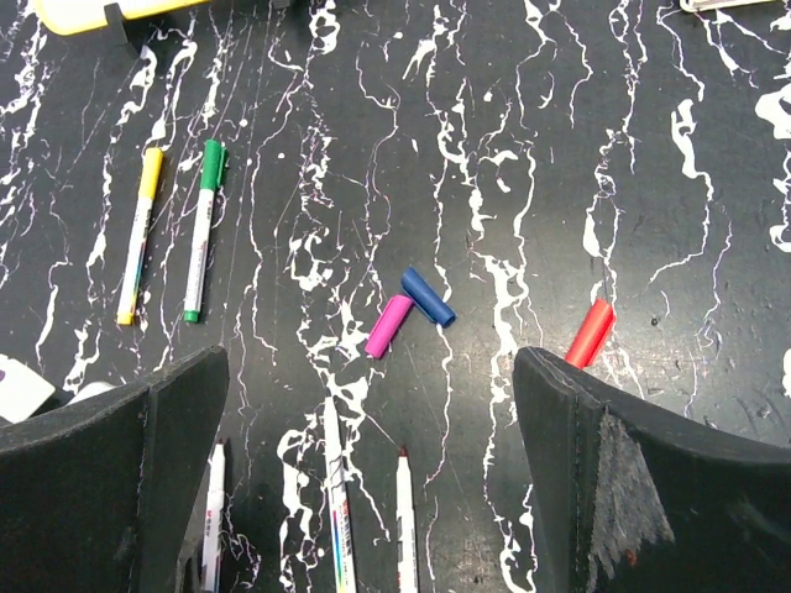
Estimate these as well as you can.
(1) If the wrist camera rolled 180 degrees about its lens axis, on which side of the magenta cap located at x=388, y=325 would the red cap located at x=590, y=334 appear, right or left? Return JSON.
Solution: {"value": "left"}
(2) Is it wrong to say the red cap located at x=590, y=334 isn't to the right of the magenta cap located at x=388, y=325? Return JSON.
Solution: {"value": "yes"}
